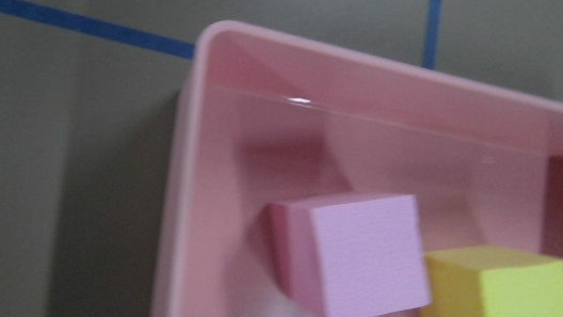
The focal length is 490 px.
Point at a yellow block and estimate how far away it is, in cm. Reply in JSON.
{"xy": [494, 315], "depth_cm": 28.2}
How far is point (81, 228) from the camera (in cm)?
28.8
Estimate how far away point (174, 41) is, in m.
0.302
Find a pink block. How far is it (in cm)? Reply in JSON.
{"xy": [349, 260], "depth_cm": 25.9}
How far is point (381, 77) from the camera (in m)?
0.243
